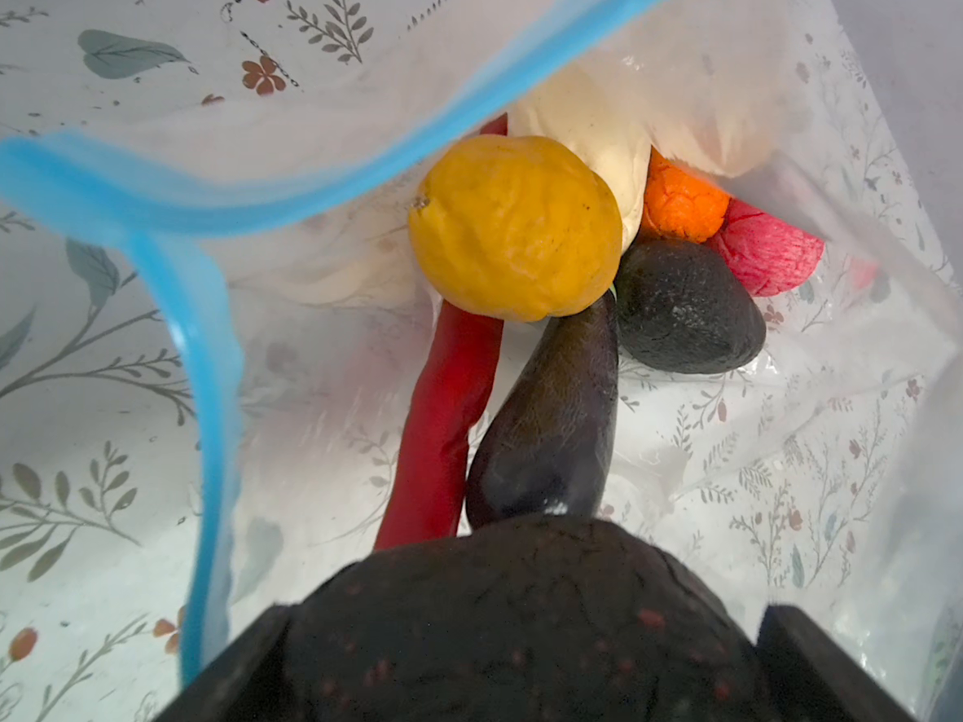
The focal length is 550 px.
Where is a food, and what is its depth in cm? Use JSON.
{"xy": [516, 220], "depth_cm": 17.4}
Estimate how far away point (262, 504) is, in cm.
19.7
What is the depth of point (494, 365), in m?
0.195
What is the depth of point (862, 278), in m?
0.423
